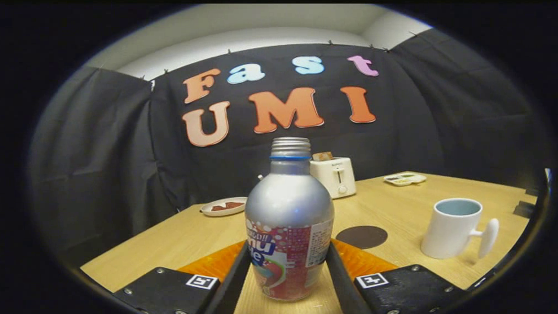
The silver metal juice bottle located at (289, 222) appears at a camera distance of 0.10 metres.
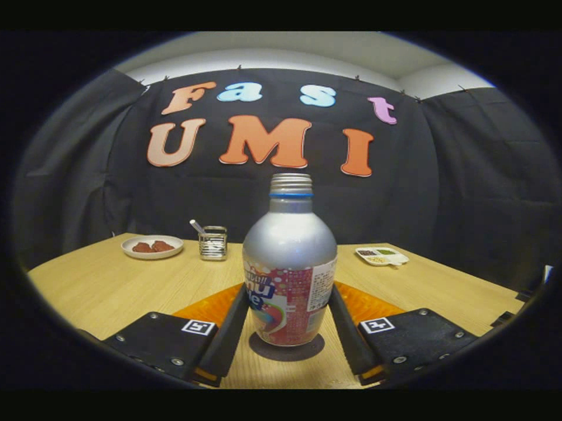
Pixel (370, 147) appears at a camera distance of 0.67 metres.
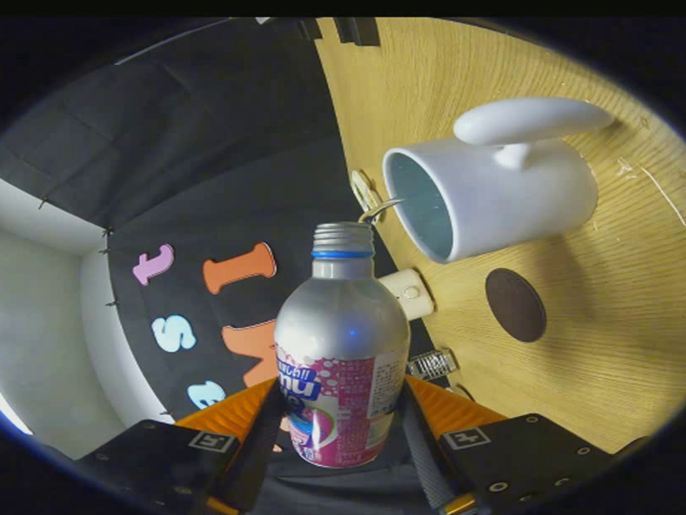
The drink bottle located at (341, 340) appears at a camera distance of 0.09 metres.
